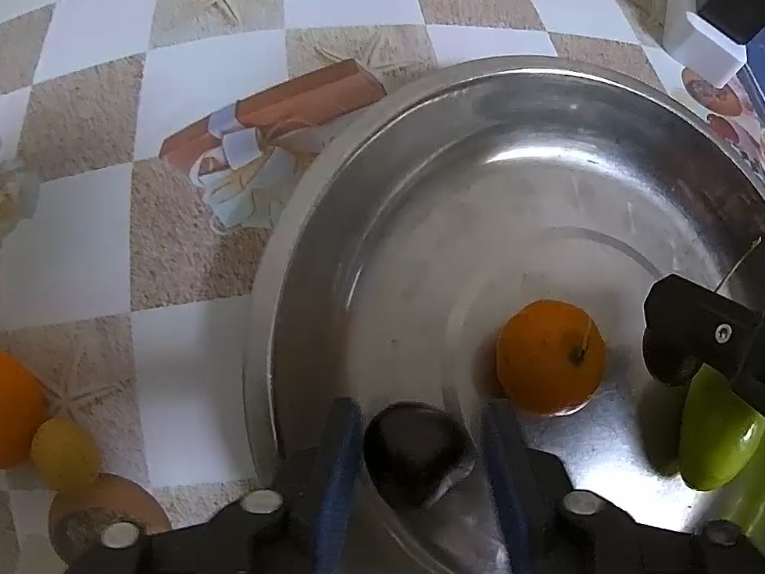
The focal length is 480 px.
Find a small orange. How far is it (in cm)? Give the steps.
Location: (548, 353)
Opposite edges: (550, 299), (550, 414)
Size in pixels = 414 − 299 = 115 px
True size ≈ 3.7 cm
Depth = focal length × true size / size in pixels = 480 × 3.7 / 115 = 15.4 cm
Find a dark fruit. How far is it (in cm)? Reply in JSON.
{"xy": [418, 452], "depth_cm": 11.1}
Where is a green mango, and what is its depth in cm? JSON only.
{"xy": [722, 431], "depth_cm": 14.3}
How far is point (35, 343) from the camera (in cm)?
14.0
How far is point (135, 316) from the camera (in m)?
0.151
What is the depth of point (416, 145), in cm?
16.5
